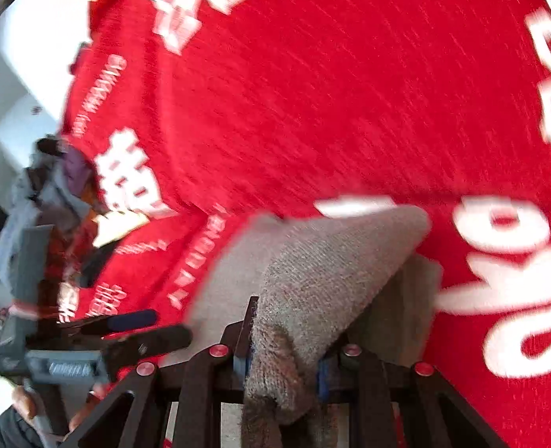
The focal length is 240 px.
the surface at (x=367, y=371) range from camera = 6.1 centimeters
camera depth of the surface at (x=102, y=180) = 67.0 centimeters
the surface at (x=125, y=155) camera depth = 52.5 centimeters
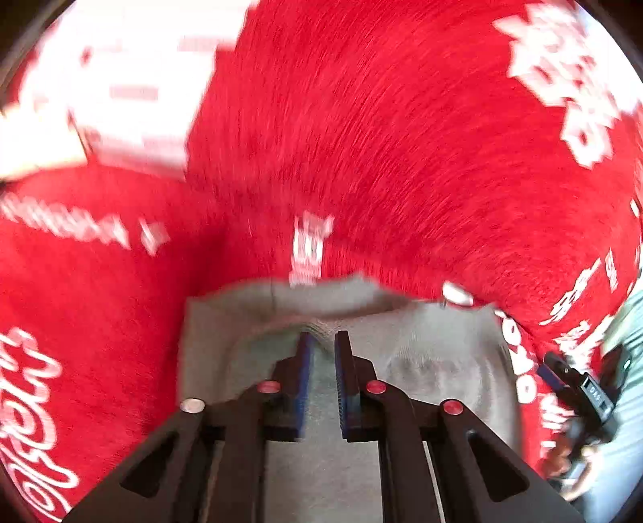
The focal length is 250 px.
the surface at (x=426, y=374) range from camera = 23.4 centimeters
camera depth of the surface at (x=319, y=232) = 29.3 centimeters
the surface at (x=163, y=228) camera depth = 21.7 centimeters
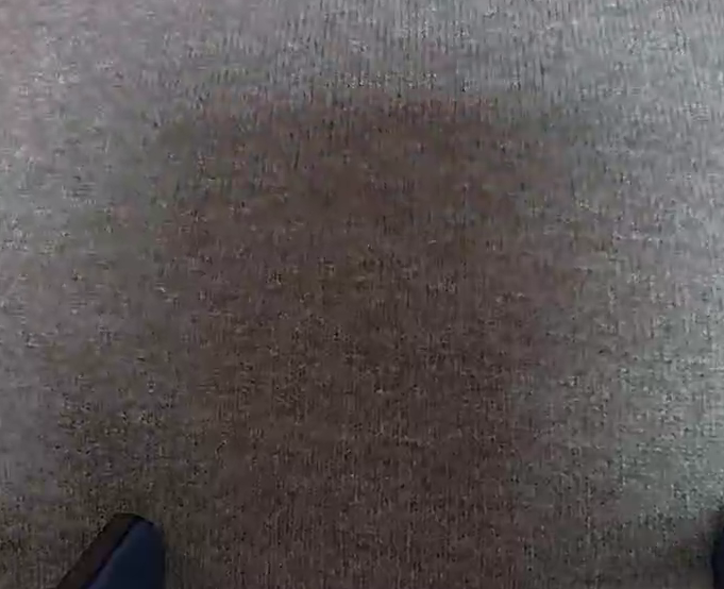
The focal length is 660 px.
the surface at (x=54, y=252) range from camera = 12.9 centimeters
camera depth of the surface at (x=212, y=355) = 11.8 centimeters
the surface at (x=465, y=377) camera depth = 11.2 centimeters
